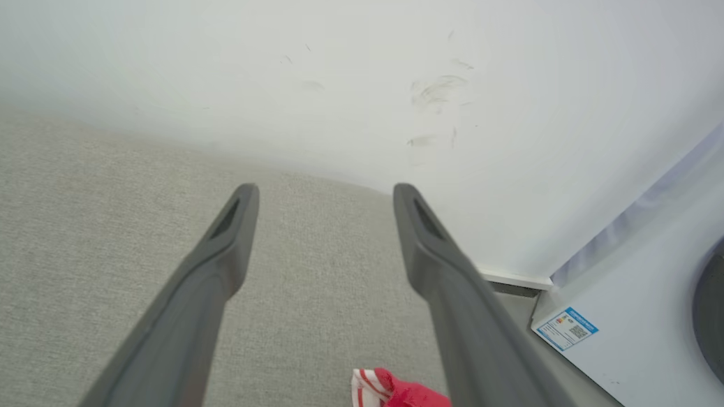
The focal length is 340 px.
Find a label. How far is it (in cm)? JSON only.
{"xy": [567, 328], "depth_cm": 74.2}
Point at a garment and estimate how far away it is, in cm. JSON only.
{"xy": [394, 403], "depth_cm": 22.7}
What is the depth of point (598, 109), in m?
0.569
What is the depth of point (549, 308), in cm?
78.2
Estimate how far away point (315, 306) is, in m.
0.298
